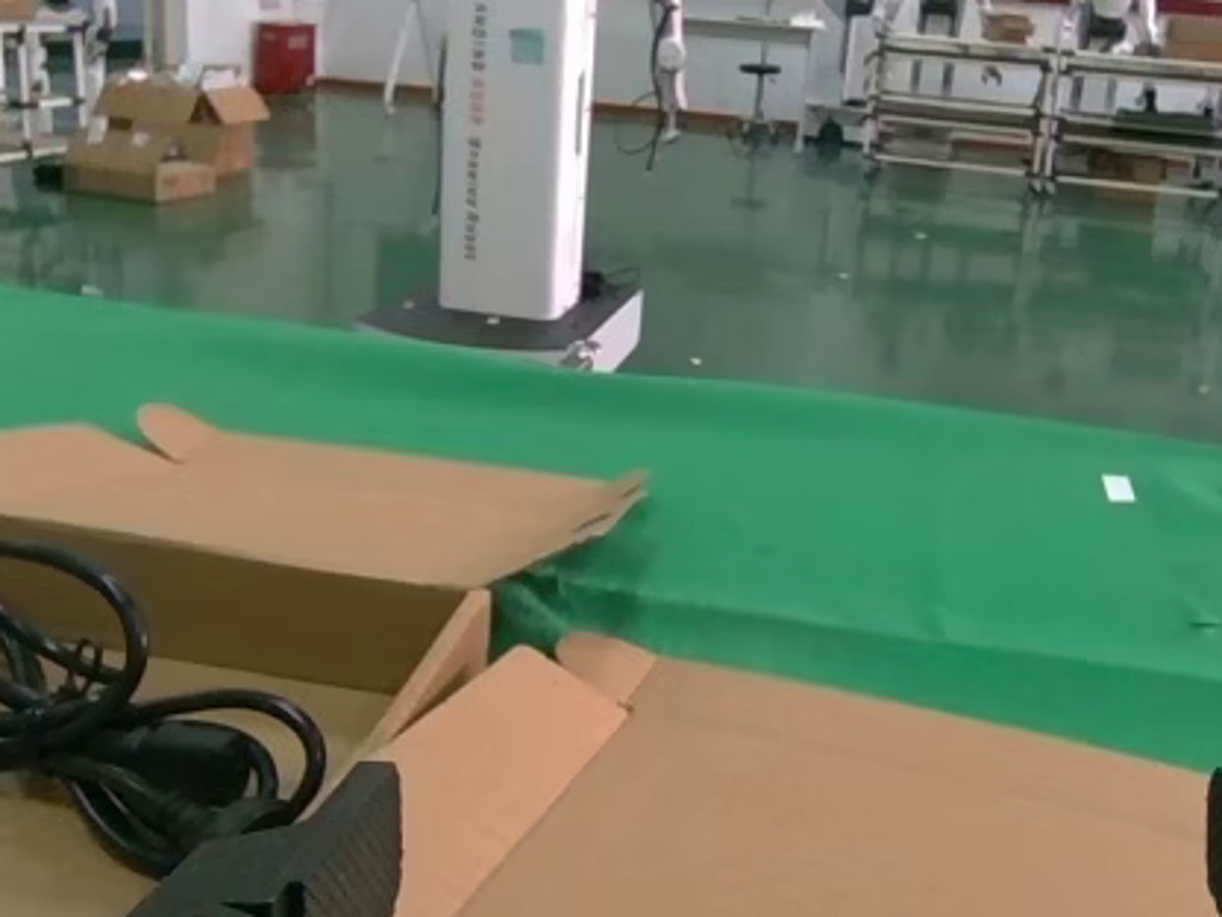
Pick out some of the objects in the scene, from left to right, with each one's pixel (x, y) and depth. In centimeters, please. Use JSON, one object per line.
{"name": "brown cardboard box", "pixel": [142, 163], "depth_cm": 467.7}
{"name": "red box", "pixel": [286, 51], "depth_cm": 690.0}
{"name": "black stool", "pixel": [756, 130], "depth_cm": 666.6}

